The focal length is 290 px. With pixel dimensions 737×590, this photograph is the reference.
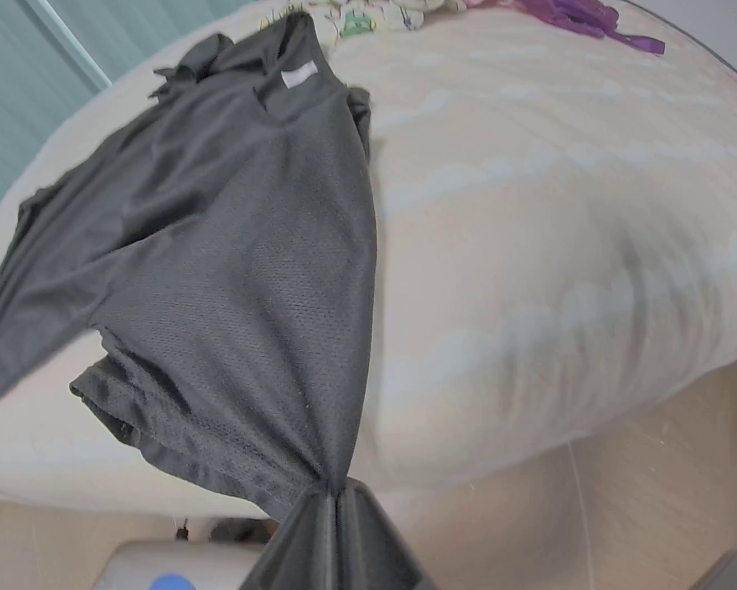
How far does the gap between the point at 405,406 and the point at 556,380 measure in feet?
0.192

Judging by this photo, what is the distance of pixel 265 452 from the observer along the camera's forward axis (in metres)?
0.089

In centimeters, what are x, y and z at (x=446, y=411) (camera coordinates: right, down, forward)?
(2.8, 3.9, 9.3)

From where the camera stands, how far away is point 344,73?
0.711ft

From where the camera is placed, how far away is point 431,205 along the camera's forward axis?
0.424ft

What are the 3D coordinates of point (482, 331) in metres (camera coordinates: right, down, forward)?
(0.041, 0.012, 0.102)

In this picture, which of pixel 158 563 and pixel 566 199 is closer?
pixel 566 199

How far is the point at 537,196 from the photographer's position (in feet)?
0.411

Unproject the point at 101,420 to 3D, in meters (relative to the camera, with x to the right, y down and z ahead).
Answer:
(-0.123, 0.055, 0.089)

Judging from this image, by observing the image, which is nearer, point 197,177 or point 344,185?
point 344,185

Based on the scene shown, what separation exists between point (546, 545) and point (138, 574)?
0.619 metres

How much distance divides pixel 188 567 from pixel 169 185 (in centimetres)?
39.2

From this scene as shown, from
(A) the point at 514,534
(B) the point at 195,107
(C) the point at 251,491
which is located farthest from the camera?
(A) the point at 514,534

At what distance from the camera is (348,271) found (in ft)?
0.359

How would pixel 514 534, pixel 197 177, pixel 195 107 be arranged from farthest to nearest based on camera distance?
pixel 514 534 → pixel 195 107 → pixel 197 177

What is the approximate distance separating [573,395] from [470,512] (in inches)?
16.90

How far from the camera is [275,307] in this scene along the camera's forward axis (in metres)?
0.107

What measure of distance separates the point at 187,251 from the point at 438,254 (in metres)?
0.114

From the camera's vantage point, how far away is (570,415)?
10.1cm

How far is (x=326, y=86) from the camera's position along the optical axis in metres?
0.202

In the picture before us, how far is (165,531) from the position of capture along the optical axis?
35.7 cm

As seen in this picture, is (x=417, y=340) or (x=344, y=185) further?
(x=344, y=185)

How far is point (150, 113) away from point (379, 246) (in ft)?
1.048
